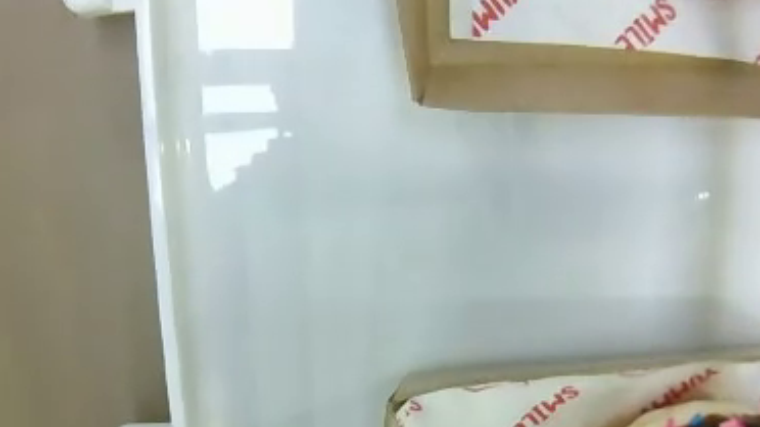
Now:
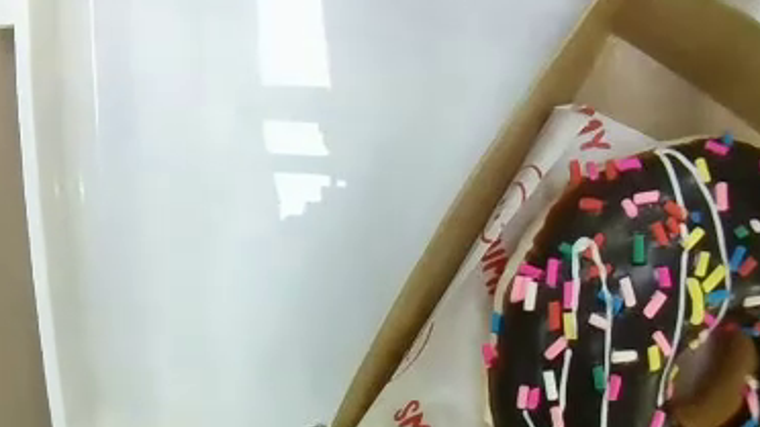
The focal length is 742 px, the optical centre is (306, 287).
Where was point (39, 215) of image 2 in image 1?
[157, 190]
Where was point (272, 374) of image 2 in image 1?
[364, 332]
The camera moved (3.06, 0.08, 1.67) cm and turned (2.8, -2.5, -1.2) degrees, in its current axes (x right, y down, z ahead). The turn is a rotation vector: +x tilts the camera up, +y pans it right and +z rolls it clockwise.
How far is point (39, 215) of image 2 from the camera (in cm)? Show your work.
Same point in image 1: (157, 190)
Lens distortion: too large to triangulate
Depth by eye ≈ 15.0 cm
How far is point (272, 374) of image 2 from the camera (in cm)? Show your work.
Same point in image 1: (364, 332)
Lens distortion: small
Without the rotation = (364, 332) rotated by (-2.8, 2.5, 1.2) degrees = (396, 370)
Parallax in x = 396 − 272 = 124 px
Pixels from centre = 396 − 306 = 90 px
Depth = (focal length × move right − pixels from centre × move ahead) / parallax = (742 × 3.06 − 90 × 1.67) / 124 = (2270.52 − 150.3) / 124 = 2120.22 / 124 = 17.1 cm
